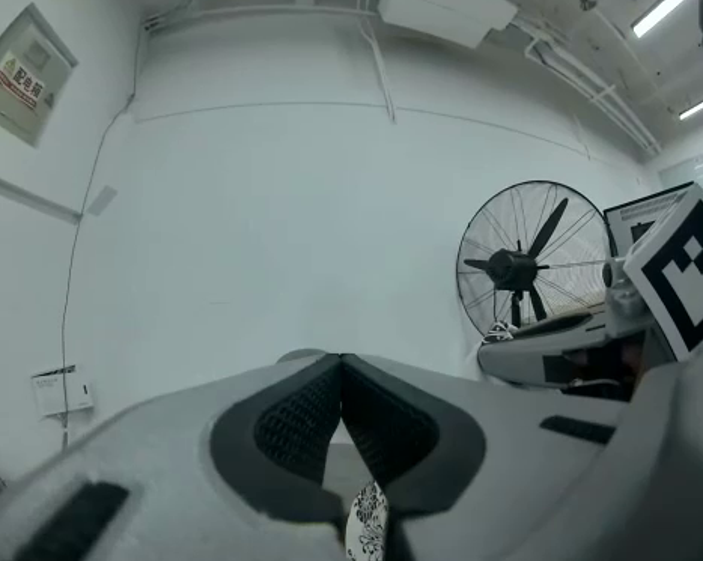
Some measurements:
> Where along the depth axis is the spot at pixel column 486, row 63, counting from the camera in m? A rough figure will do.
1.5 m
> how far is it the spot at pixel column 181, row 94 to the spot at pixel column 357, row 36
Give it in m. A rough figure will do.
1.5 m
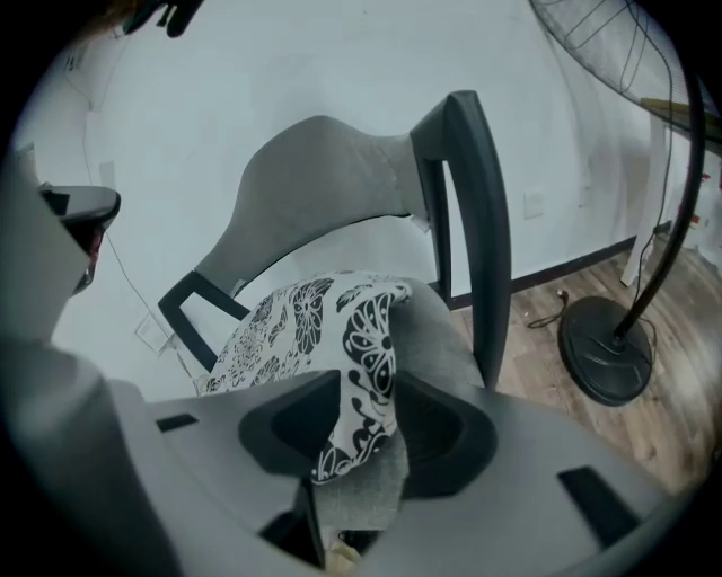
> Where along the depth axis is the spot at pixel column 253, row 174, counting from the camera in m? A rough figure will do.
0.3 m
> how far is it the spot at pixel column 367, row 195 to the spot at pixel column 222, row 205
Give it in m. A rough figure will do.
0.6 m
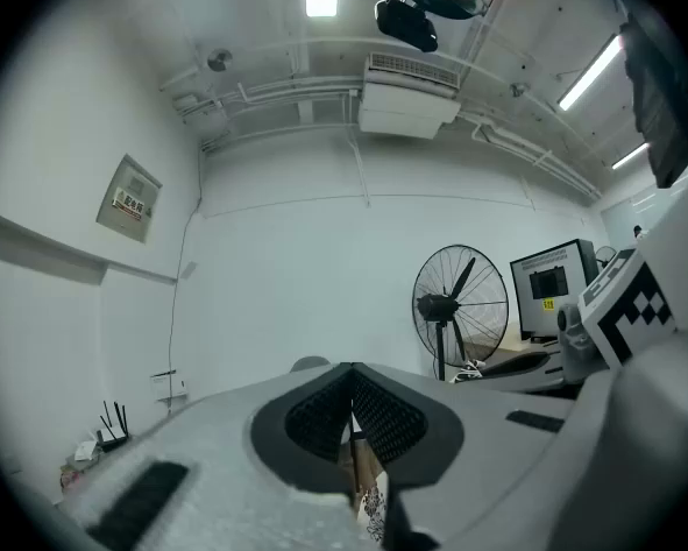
> Where along the depth axis is the spot at pixel column 225, row 149, counting from the camera in m? A rough figure will do.
1.8 m
> how far is it the spot at pixel column 225, row 149 to the spot at pixel column 360, row 351
Give it in m. A rough figure will do.
2.8 m
